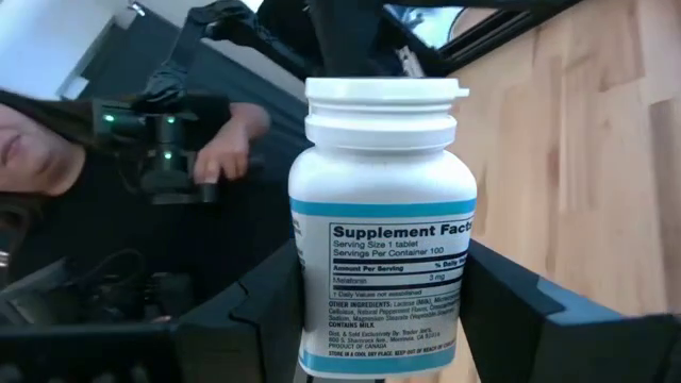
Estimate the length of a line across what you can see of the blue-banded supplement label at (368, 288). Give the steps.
Physical span: about 3.9 cm
Edge pixels: (305, 288), (458, 289)
Span in pixels = sqrt((458 - 305)^2 + (289 - 288)^2) = 153 px
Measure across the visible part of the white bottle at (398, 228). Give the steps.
Physical span: about 4.4 cm
Edge pixels: (295, 228), (470, 228)
Span in pixels = 470 - 295 = 175 px
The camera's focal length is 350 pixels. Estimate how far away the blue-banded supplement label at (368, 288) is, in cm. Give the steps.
Distance from the camera = focal length * physical span / span in pixels = 350 * 3.9 / 153 = 8.9 cm
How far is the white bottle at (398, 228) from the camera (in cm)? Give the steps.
Distance from the camera = focal length * physical span / span in pixels = 350 * 4.4 / 175 = 8.8 cm
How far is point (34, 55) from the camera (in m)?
2.017
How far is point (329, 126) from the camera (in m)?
0.081
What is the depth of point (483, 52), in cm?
62.0
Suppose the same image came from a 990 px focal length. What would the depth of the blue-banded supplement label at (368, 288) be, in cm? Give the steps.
Distance from the camera = focal length * physical span / span in pixels = 990 * 3.9 / 153 = 25.2 cm
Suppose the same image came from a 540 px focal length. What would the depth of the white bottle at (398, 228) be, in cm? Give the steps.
Distance from the camera = focal length * physical span / span in pixels = 540 * 4.4 / 175 = 13.6 cm
